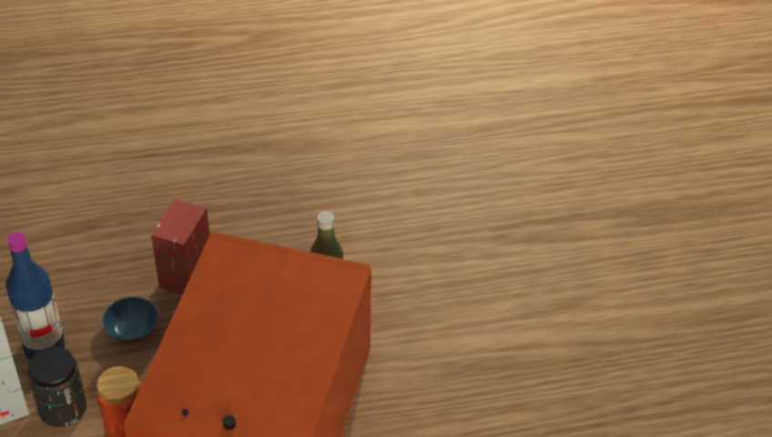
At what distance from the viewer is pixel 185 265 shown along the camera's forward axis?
273.3 cm

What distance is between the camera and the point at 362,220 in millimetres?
2941

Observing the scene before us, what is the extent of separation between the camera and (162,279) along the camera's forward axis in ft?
9.168

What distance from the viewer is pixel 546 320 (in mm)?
2781

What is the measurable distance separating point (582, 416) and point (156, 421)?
771 millimetres

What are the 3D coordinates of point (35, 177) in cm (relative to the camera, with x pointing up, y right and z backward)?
(8.2, -70.9, -300.6)

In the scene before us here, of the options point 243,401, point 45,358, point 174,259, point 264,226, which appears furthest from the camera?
point 264,226

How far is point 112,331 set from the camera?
2.732m

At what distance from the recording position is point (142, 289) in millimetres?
2818

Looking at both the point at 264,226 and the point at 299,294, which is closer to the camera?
the point at 299,294

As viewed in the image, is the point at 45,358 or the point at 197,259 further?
the point at 197,259

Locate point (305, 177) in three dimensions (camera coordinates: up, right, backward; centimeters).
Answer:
(8.4, -16.4, -301.8)

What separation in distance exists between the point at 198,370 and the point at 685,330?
0.936 metres

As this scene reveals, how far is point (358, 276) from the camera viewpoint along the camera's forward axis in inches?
100.36

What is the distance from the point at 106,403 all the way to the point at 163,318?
32.1 centimetres

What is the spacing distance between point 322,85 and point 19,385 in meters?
0.996

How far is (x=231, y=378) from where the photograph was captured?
2403 mm

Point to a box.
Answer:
[179, 244]
